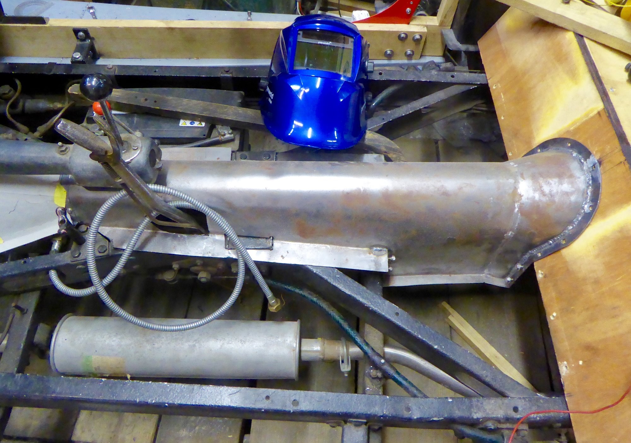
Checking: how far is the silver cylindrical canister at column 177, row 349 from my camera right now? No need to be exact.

~109 centimeters

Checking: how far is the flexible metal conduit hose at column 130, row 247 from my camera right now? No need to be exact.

~102 centimeters

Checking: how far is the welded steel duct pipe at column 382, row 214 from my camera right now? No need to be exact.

~106 centimeters

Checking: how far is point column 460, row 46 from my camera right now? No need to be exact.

~151 centimeters

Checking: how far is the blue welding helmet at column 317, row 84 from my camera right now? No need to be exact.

~118 centimeters

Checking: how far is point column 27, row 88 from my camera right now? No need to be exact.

~145 centimeters

